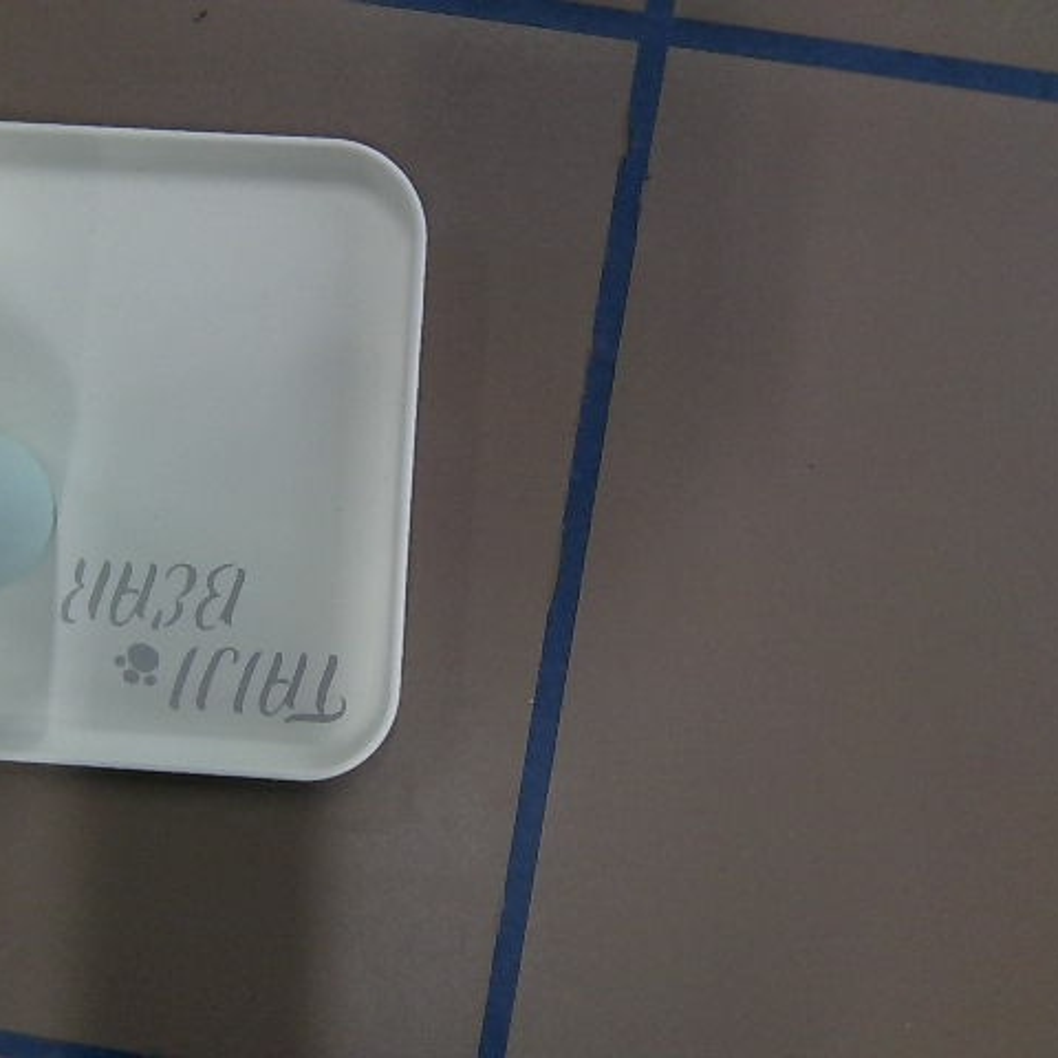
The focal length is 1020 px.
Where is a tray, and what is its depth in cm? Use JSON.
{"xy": [179, 309], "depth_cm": 36.1}
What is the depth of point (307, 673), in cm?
36.7
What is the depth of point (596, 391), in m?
0.361
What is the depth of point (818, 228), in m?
0.358
